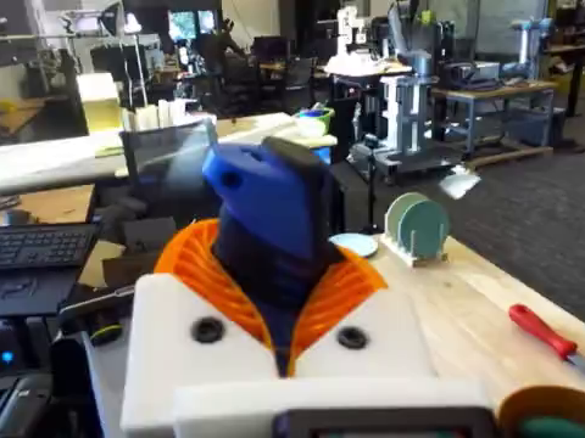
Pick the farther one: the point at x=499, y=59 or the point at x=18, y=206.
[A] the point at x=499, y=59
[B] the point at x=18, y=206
A
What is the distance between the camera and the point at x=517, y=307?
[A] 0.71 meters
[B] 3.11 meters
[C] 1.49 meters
A
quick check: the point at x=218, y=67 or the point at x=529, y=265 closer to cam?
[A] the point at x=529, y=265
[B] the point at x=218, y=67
A
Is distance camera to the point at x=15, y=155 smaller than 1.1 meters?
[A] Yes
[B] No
B
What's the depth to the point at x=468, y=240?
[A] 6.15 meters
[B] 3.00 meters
B
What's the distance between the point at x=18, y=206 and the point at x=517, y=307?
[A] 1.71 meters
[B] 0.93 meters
A
